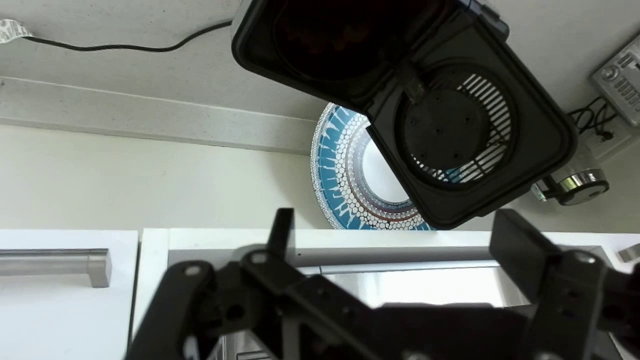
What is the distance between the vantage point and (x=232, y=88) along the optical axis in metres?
0.813

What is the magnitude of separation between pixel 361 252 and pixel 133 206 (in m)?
0.508

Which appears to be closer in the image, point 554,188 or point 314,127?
point 314,127

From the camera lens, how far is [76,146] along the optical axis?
0.714m

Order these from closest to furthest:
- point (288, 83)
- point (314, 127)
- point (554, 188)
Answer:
point (288, 83) → point (314, 127) → point (554, 188)

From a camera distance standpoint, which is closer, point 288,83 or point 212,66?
point 288,83

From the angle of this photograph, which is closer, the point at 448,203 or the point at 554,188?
the point at 448,203

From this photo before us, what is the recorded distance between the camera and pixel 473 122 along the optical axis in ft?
1.138

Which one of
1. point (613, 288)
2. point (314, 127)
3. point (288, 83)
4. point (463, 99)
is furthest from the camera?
point (314, 127)

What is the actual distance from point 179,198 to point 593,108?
3.889 ft

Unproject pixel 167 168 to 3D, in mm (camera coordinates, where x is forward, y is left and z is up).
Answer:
(751, 317, 26)

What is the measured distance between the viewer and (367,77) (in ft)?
1.346

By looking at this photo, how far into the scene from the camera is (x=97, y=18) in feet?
2.080

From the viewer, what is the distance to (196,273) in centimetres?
10.6

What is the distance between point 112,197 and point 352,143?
48.4cm

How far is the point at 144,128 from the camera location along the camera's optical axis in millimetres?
768

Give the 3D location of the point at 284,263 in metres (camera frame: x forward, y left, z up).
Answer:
(0.114, 0.012, -0.025)

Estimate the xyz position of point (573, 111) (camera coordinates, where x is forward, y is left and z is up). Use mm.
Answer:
(1107, -755, 211)

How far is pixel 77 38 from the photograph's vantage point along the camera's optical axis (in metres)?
0.660

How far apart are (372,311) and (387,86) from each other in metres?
0.364

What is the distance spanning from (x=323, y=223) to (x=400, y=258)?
0.423 meters

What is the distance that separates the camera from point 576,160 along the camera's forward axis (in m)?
1.025

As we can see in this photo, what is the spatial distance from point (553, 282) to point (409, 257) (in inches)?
11.90
